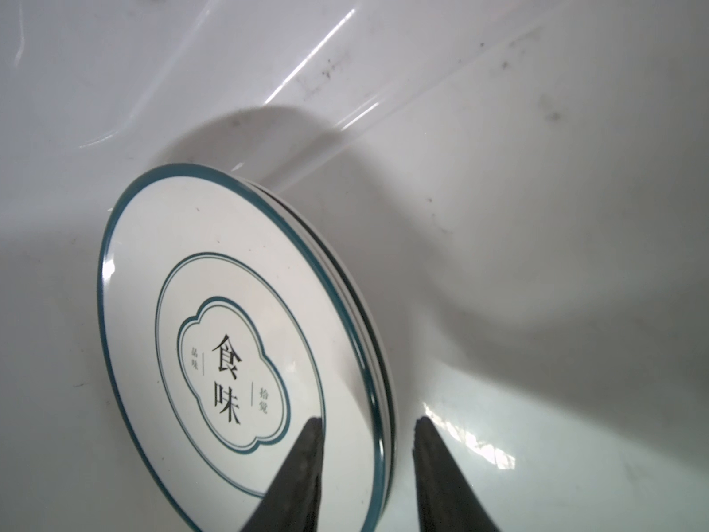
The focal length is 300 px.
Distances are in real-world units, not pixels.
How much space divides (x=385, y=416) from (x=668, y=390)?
8.3 centimetres

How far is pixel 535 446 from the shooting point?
0.098 meters

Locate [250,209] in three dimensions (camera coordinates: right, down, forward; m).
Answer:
(-0.039, -0.020, 0.114)

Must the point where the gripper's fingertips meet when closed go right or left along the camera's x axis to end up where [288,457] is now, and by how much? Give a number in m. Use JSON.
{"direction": "left", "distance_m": 0.020}

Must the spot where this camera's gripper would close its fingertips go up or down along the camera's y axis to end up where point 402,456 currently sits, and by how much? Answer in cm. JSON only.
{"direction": "down", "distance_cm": 2.6}

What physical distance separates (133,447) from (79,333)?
0.075 meters

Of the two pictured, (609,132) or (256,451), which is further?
(256,451)

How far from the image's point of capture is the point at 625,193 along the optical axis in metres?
0.074

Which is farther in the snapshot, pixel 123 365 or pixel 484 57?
pixel 123 365

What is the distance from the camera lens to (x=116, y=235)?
0.164 metres

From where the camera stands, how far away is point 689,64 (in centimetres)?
6.4

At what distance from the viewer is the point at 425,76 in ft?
0.288

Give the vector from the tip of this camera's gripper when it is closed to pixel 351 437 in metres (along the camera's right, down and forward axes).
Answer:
(-0.004, 0.013, 0.022)

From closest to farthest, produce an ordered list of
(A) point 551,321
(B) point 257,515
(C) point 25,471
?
(B) point 257,515
(A) point 551,321
(C) point 25,471

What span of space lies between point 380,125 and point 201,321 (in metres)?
0.122

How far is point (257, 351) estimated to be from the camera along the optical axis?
0.137m

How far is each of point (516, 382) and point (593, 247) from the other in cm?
4.7

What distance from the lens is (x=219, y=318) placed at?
145mm

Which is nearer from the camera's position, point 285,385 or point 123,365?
point 285,385

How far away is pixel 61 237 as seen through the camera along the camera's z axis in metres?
0.182

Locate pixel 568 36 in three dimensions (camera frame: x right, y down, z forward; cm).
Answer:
(5.5, -5.5, 7.3)

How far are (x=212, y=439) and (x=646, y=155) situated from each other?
211 millimetres

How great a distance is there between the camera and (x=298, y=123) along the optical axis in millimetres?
111

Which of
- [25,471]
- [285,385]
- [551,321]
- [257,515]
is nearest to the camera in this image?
[257,515]

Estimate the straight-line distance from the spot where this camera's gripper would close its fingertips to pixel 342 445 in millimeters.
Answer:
31

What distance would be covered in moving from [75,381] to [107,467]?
0.053m

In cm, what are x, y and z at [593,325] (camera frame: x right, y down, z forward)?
(7.0, 1.6, 8.4)
